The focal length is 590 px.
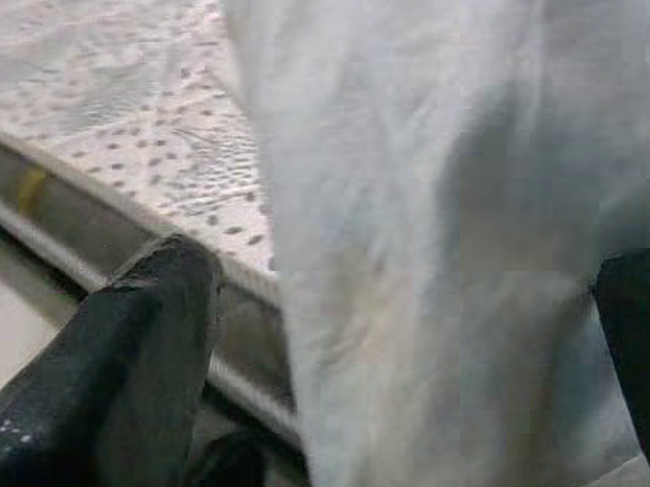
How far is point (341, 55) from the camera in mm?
134

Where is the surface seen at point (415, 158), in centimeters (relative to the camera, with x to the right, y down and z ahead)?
(1.6, -1.5, 10.2)

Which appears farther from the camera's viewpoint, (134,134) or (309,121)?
(134,134)

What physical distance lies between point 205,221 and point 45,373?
267 mm

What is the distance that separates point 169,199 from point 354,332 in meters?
0.26

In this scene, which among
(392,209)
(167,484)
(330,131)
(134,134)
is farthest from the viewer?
(134,134)

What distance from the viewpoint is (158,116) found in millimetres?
418

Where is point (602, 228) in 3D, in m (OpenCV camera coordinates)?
(0.045, -0.002, 0.093)

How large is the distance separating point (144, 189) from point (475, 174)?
30.6 cm

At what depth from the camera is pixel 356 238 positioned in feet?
0.38

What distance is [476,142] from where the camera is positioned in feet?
0.30

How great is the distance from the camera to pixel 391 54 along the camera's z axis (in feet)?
0.39

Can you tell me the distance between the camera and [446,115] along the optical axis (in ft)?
0.32

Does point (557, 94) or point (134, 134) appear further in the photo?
point (134, 134)

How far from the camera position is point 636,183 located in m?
0.09

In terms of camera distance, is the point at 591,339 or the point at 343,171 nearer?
the point at 591,339

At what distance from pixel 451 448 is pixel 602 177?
4.9 centimetres

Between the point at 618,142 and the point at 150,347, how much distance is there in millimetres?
76

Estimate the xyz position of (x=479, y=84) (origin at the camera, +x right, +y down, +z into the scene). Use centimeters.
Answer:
(2.5, -2.6, 9.5)

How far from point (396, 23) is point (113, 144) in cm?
33.6

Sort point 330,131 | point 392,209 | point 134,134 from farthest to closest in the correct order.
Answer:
point 134,134 → point 330,131 → point 392,209

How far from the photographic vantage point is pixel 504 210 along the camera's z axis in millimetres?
95

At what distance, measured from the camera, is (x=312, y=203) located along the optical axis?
12.8 cm
